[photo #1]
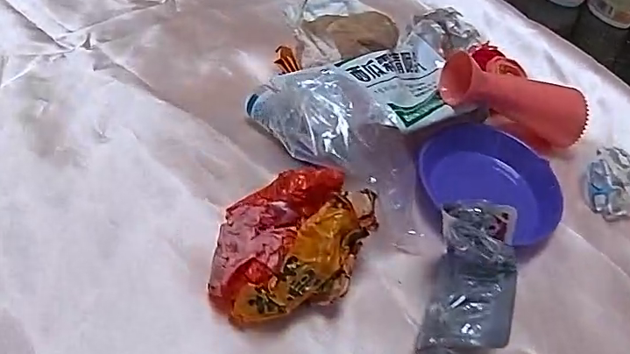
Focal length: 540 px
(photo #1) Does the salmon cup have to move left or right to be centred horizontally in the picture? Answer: left
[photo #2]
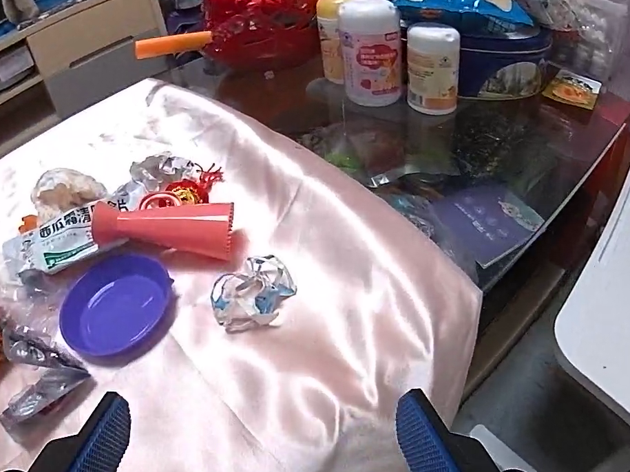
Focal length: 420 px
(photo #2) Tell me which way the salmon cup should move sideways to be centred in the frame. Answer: right
